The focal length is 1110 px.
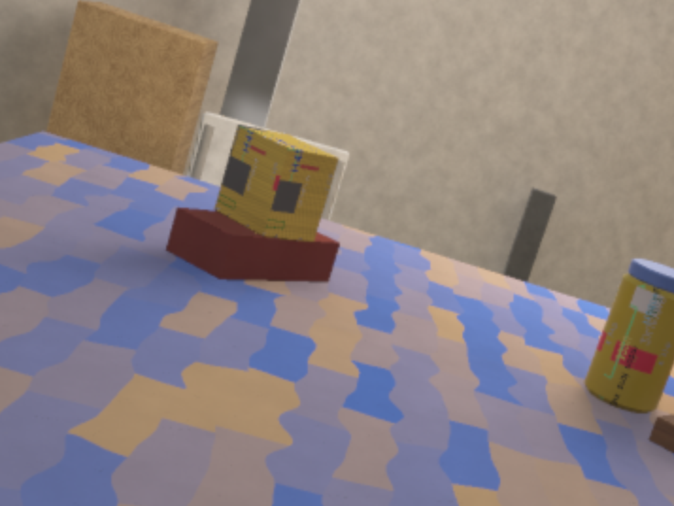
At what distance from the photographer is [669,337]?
104.5 centimetres

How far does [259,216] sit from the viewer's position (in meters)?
1.132

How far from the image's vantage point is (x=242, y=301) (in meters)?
1.054

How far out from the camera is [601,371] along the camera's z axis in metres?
1.072

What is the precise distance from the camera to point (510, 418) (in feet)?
3.074

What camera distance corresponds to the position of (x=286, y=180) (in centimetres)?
112.0

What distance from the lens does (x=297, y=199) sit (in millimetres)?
1138

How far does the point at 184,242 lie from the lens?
1136mm

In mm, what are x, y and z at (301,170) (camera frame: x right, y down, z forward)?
(-34, -81, 1128)
